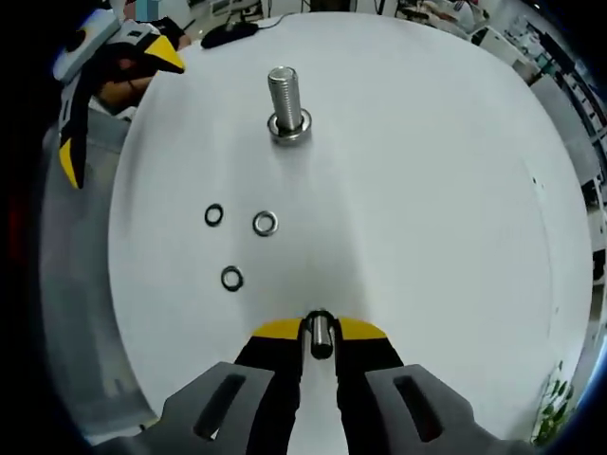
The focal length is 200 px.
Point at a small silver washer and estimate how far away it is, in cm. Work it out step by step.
Location: (264, 215)
Opposite edges: (265, 210), (265, 236)
Size in the image = 236 − 210 = 26 px
True size ≈ 1.9 cm
Depth = focal length × true size / size in the image = 200 × 1.9 / 26 = 14.6 cm
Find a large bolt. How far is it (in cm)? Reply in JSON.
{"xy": [289, 123], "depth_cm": 13.5}
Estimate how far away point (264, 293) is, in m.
0.135
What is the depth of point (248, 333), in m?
0.130
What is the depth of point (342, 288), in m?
0.134
